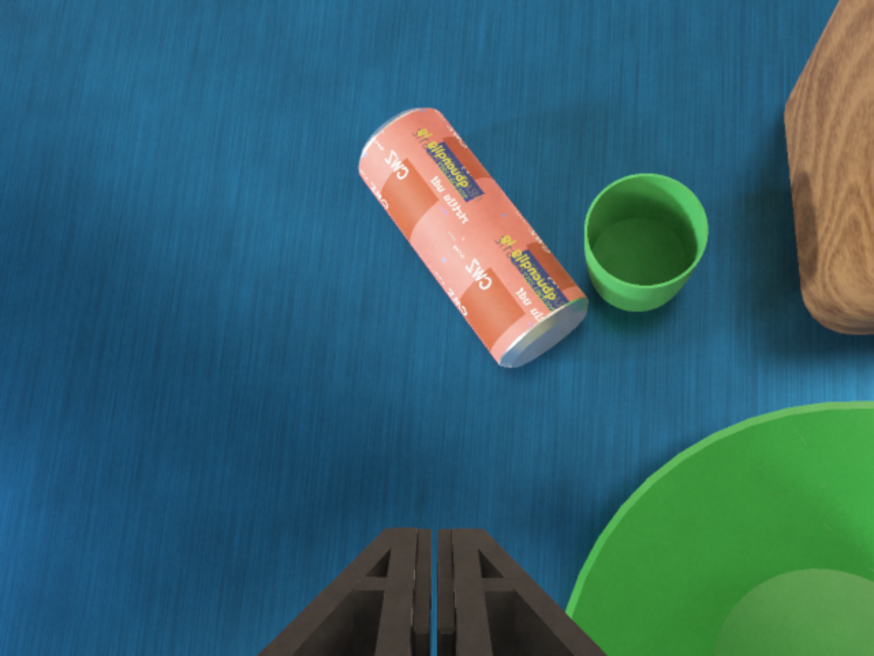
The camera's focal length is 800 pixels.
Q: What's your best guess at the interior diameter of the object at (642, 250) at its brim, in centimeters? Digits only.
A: 5.1
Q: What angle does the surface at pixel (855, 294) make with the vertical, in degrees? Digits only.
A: 0
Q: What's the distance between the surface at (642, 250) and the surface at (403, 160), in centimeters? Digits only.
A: 13.0
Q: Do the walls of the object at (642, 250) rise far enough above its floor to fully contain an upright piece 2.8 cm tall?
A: Yes.
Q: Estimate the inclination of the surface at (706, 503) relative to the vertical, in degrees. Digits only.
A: 44
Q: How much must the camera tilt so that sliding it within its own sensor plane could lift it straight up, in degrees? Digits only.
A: 75
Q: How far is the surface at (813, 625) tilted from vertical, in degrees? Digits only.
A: 90
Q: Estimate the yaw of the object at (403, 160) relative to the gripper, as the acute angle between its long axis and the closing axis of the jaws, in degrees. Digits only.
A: 55
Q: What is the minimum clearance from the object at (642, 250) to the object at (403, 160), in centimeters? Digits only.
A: 0.8
